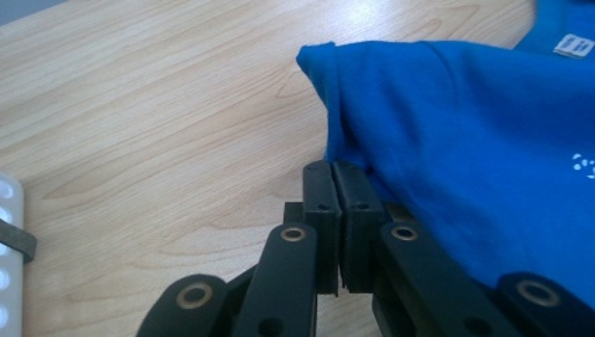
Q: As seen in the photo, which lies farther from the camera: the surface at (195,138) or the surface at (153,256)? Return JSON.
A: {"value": "surface at (195,138)"}
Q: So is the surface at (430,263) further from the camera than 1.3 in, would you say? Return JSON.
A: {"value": true}
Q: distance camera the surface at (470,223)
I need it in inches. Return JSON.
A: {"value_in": 3.5}
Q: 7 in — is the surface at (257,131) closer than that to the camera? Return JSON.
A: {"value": true}
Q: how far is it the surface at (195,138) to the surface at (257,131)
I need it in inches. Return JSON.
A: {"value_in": 1.3}
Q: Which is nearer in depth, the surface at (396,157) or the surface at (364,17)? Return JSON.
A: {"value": "surface at (396,157)"}
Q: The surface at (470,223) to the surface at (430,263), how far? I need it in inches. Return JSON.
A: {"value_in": 1.5}
